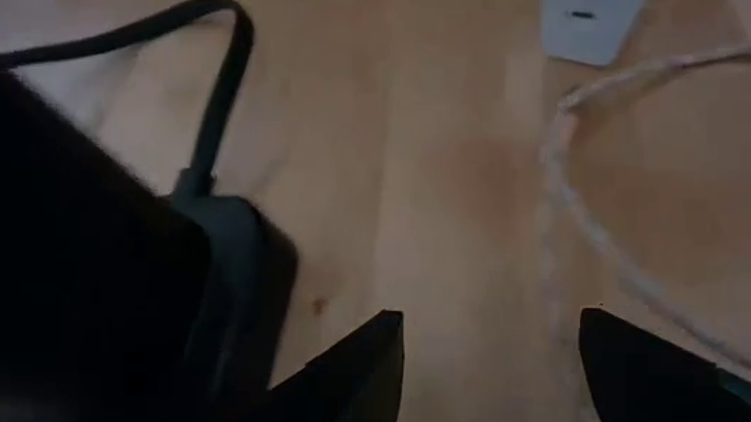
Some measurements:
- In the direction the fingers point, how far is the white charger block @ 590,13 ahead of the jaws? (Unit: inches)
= 4.1
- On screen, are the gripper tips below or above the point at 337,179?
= below
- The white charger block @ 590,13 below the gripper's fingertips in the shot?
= no
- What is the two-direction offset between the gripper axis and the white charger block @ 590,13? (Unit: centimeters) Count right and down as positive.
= [4.6, -8.0]
